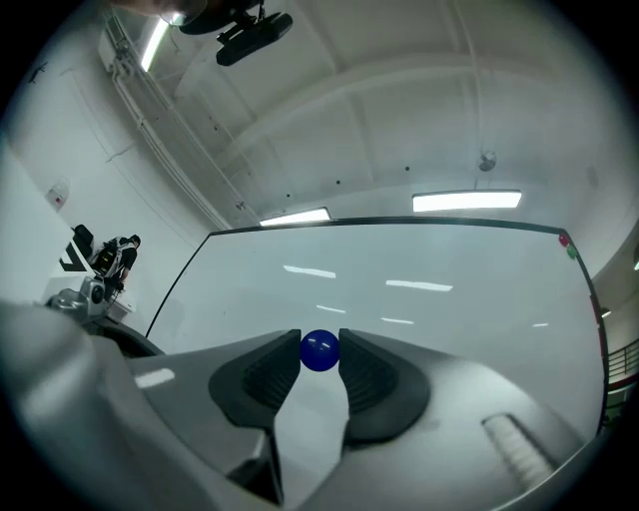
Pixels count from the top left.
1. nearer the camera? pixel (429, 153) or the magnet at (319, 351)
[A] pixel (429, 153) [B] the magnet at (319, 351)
[B]
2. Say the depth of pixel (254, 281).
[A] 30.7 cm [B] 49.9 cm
[A]
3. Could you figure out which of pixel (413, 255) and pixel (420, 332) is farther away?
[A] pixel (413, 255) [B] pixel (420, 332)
[A]
